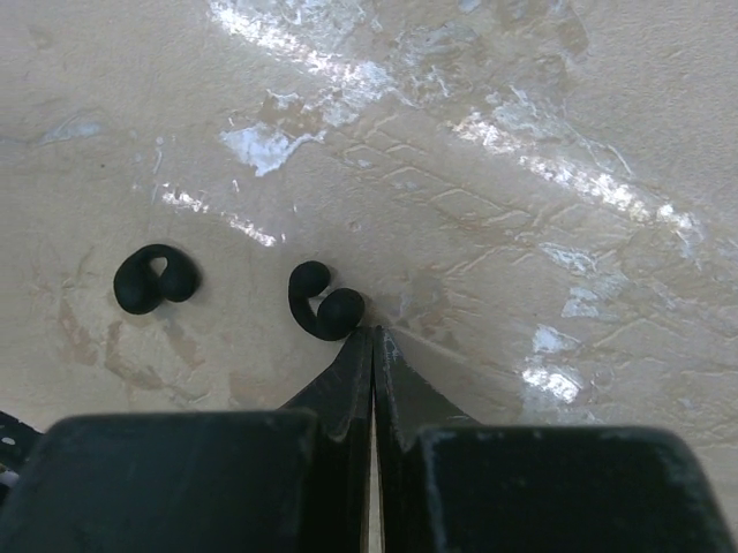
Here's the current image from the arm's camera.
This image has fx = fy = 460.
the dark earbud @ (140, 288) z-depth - 15.1 centimeters
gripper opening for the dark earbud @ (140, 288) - 2.7 centimeters
